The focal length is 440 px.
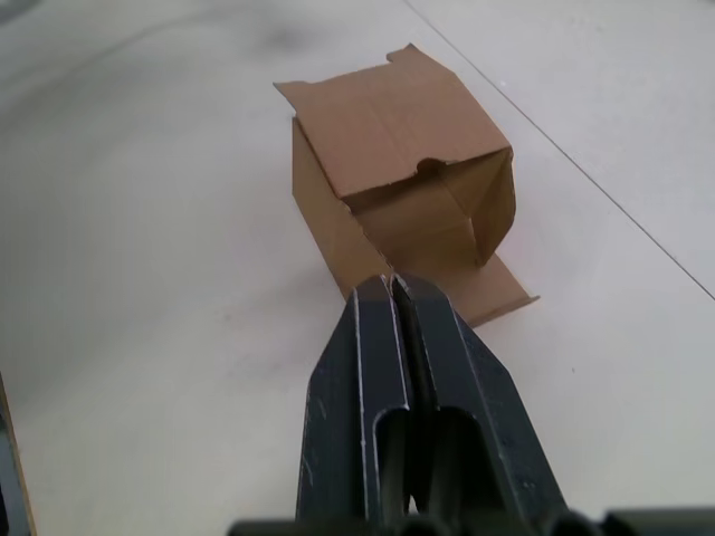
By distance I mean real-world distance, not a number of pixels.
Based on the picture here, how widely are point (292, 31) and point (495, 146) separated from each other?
232 millimetres

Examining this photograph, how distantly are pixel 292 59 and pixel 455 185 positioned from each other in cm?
18.3

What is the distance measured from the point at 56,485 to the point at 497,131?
27.5 cm

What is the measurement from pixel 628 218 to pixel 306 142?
219 millimetres

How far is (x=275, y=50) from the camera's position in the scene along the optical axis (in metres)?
0.35

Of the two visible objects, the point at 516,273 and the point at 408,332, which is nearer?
the point at 408,332

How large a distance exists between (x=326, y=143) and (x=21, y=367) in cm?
19.2

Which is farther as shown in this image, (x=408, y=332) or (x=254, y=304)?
(x=254, y=304)

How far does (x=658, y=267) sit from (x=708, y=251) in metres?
0.04

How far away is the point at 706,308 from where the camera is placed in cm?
25.8

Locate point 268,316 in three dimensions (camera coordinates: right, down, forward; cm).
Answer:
(-4.8, 2.8, 23.9)

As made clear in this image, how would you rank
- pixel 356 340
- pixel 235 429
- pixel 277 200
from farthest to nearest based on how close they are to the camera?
pixel 277 200, pixel 235 429, pixel 356 340

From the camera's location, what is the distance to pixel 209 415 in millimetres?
211

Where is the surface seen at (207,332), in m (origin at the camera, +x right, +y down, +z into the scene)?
(-0.080, 0.036, 0.232)

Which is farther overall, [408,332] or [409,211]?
[409,211]

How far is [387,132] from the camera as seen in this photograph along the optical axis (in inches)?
9.09

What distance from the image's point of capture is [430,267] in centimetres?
26.0

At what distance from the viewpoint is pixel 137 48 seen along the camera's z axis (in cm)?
34.4

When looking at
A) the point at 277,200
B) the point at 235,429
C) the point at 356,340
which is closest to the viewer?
the point at 356,340

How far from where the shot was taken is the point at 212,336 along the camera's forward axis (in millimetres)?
231

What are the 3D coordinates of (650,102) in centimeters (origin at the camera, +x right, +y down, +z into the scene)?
(24.1, -13.4, 35.4)

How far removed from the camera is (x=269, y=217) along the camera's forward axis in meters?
0.27

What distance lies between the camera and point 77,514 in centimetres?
18.7
